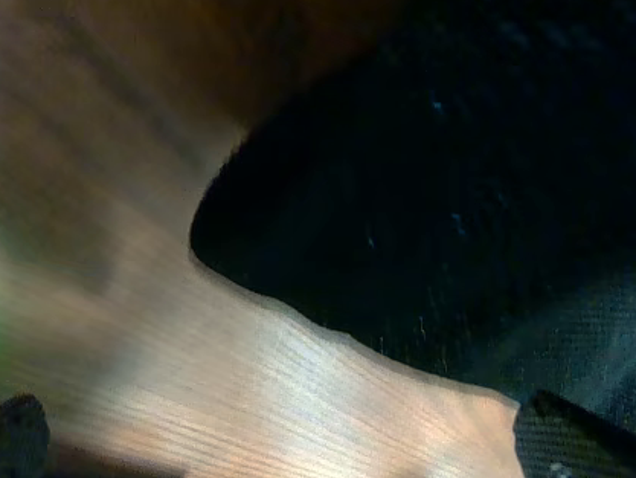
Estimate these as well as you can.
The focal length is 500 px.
Prompt: Of the two, the surface at column 177, row 0 and the surface at column 374, row 125, which is closest to the camera?
Response: the surface at column 177, row 0

Prompt: Of the surface at column 407, row 46 and the surface at column 92, row 458, which sits deeper in the scene?
Response: the surface at column 92, row 458

Prompt: What is the distance between the surface at column 386, row 49 and the surface at column 128, row 235, measured point to point?
Response: 2.6 inches

Prompt: At what distance from the camera does the surface at column 104, row 132 appear?
Response: 3.5 inches

Prompt: From the camera, how far is the surface at column 128, row 235?
Response: 4.2 inches

Prompt: Measure the surface at column 374, row 125 to the surface at column 104, row 132, straight line.
Response: 2.1 inches

